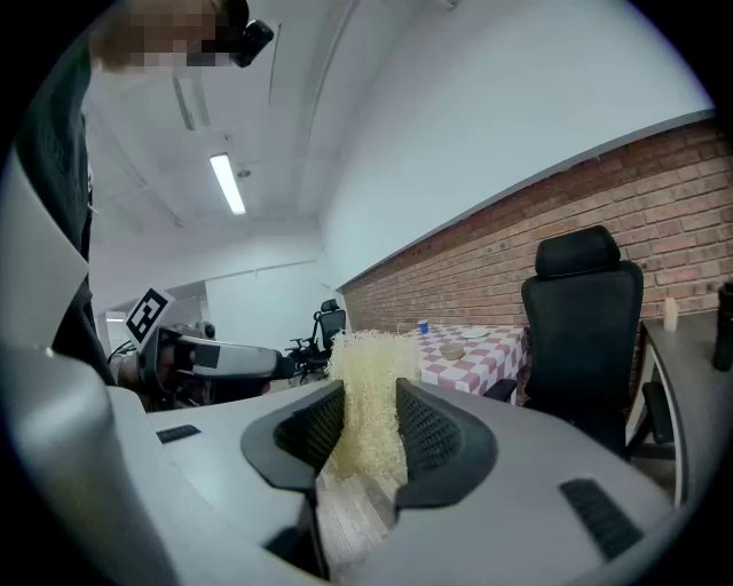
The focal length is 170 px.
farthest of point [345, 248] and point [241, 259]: point [241, 259]
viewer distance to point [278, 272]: 3.32 metres
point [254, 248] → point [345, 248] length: 2.10 metres
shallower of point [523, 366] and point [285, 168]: point [523, 366]
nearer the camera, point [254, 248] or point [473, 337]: point [473, 337]
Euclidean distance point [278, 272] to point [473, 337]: 3.52 metres
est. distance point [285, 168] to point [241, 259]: 2.00 metres
